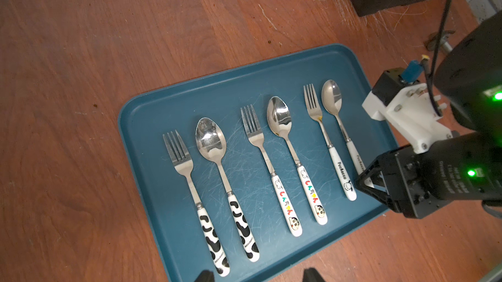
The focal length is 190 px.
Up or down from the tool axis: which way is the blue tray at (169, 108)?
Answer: Up.
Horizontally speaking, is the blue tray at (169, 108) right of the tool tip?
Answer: No.
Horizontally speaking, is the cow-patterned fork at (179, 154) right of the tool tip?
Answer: No.
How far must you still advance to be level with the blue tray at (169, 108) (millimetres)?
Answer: Approximately 197 mm.
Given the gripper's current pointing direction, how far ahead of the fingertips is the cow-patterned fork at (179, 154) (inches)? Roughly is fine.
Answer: Approximately 6 in.
